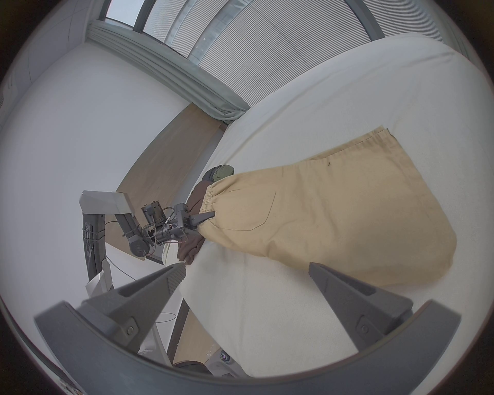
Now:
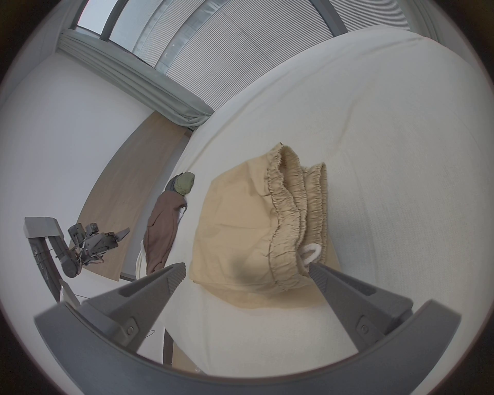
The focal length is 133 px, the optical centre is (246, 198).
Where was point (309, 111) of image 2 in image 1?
[355, 122]
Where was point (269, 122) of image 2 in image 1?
[315, 126]
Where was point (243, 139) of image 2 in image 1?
[288, 139]
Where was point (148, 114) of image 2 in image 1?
[184, 105]
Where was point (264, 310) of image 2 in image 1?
[307, 295]
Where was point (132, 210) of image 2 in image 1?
[166, 196]
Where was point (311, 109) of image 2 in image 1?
[357, 119]
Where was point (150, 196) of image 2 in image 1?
[184, 184]
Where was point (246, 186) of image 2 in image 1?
[298, 185]
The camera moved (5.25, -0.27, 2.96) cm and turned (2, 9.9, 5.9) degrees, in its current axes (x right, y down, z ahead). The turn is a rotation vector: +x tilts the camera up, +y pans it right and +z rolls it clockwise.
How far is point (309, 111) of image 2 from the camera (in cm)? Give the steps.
Same point in image 1: (355, 122)
Lens distortion: too large to triangulate
Depth by eye ≈ 24.5 cm
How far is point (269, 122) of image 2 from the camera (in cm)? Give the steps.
Same point in image 1: (315, 126)
Lens distortion: too large to triangulate
Depth by eye ≈ 33.0 cm
